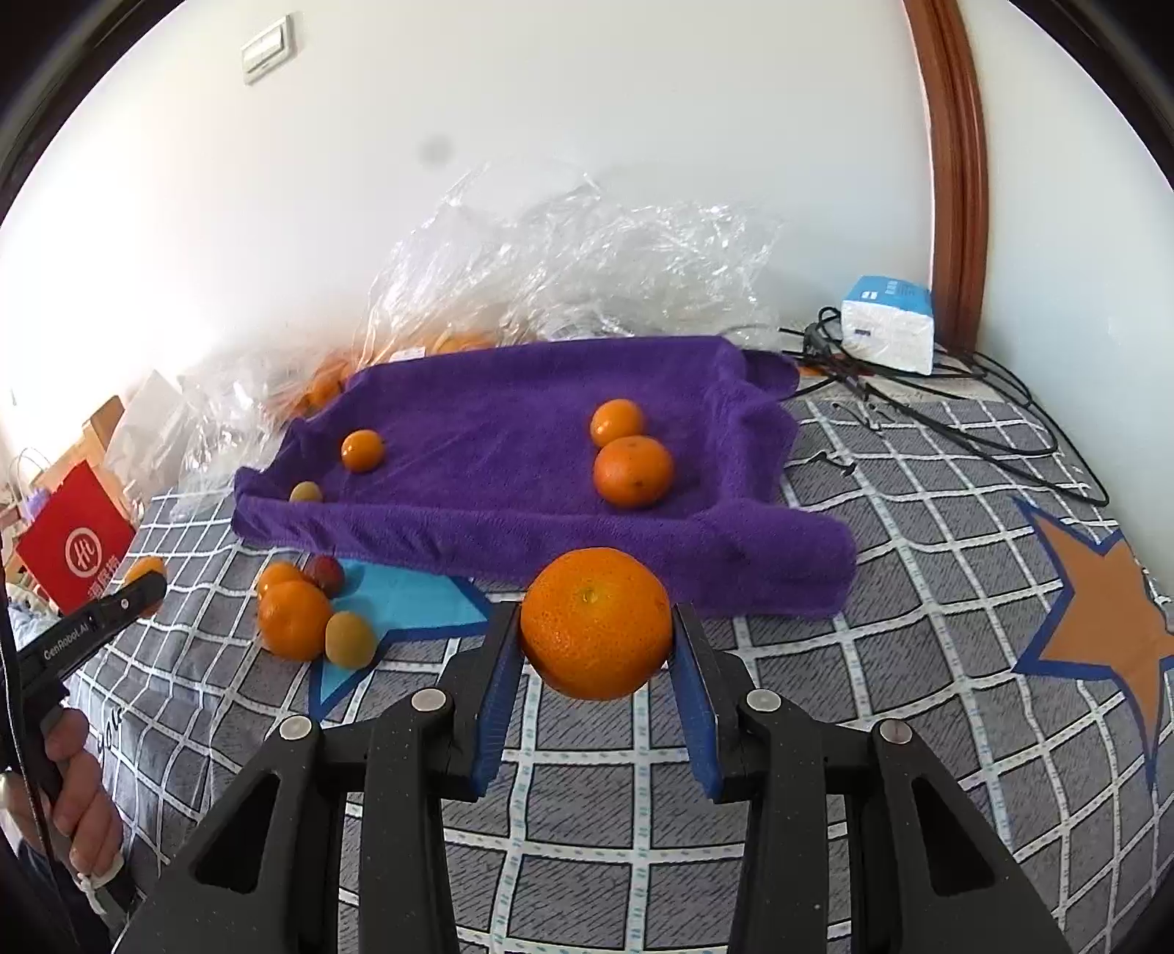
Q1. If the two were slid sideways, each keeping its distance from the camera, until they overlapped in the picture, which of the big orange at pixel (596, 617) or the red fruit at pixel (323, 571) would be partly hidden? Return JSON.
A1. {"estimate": "the red fruit"}

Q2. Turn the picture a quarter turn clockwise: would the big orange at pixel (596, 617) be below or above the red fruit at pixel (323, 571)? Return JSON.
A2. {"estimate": "below"}

